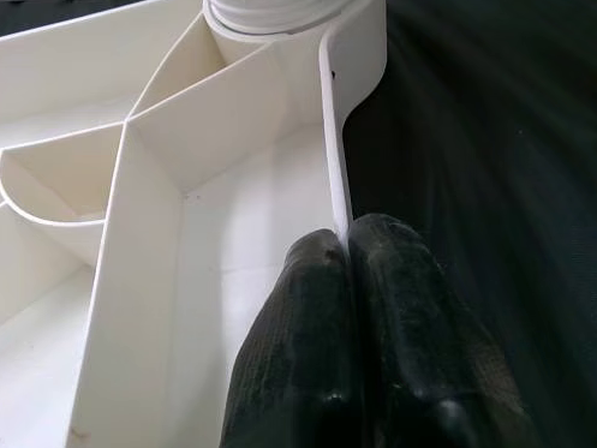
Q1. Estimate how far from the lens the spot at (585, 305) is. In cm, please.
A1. 11.7 centimetres.

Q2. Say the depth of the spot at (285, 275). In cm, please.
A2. 7.5 centimetres.

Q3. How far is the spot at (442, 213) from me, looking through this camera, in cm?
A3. 14.0 centimetres.

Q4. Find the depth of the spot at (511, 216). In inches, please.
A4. 5.3 inches.

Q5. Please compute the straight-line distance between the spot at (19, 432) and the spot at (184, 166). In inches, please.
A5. 4.0 inches.

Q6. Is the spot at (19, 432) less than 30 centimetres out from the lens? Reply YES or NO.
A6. YES.

